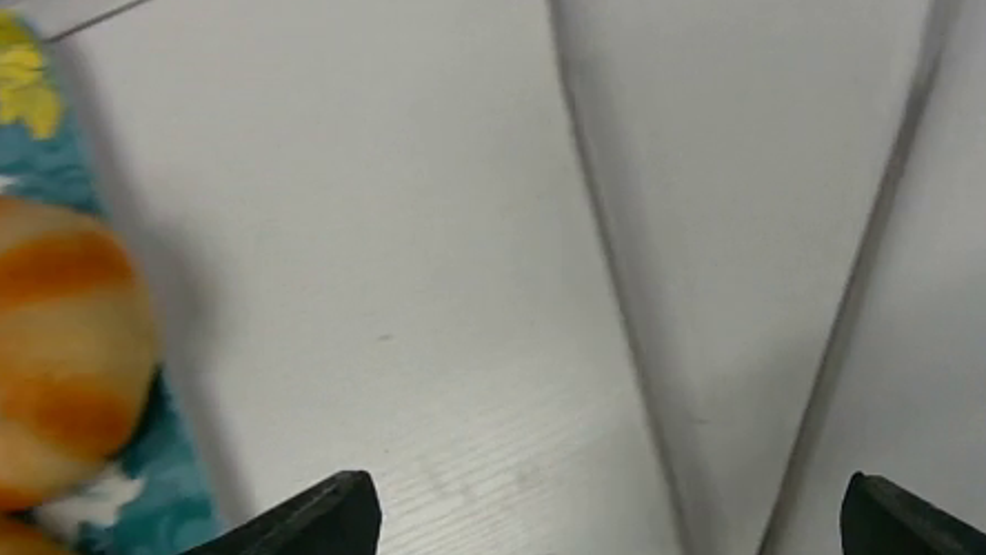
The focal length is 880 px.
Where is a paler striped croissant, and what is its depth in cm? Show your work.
Position in the image: (25, 307)
Edge pixels: (28, 200), (28, 507)
Span in pixels = 507 - 200 = 307 px
True span ≈ 10.5 cm
Distance from the camera = focal length * true span / span in pixels = 880 * 10.5 / 307 = 30.1 cm
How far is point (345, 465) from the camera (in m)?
0.325
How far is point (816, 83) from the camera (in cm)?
32.9
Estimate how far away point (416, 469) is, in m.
0.323
